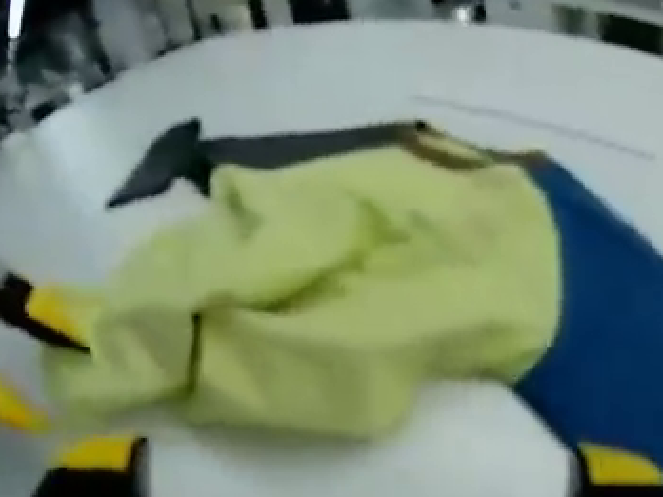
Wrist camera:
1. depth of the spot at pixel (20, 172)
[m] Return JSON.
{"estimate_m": 0.713}
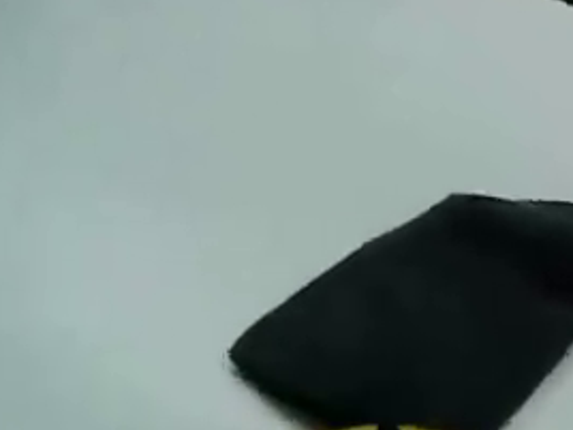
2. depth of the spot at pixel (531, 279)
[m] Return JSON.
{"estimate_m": 0.177}
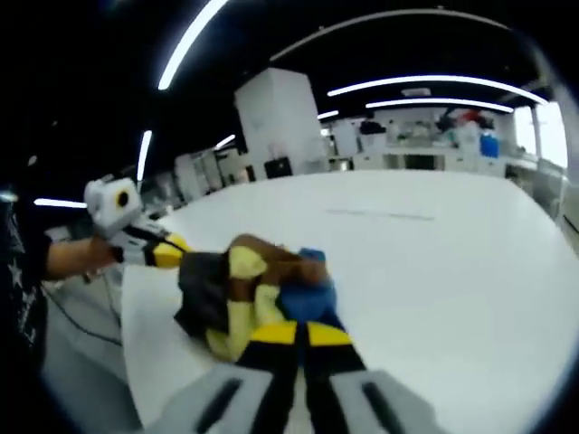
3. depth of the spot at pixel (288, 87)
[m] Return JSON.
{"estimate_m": 2.537}
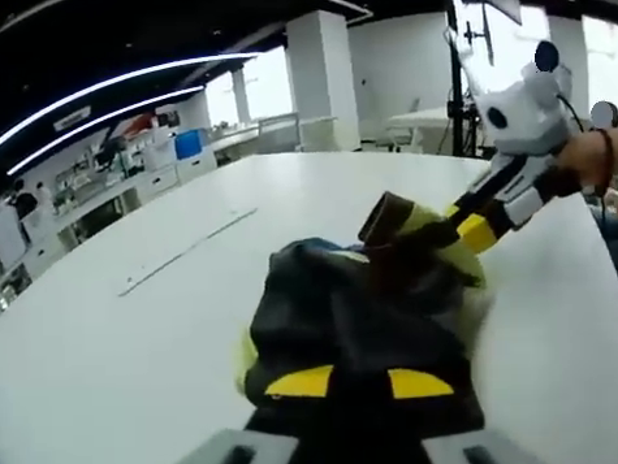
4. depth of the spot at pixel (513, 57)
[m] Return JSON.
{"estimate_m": 2.378}
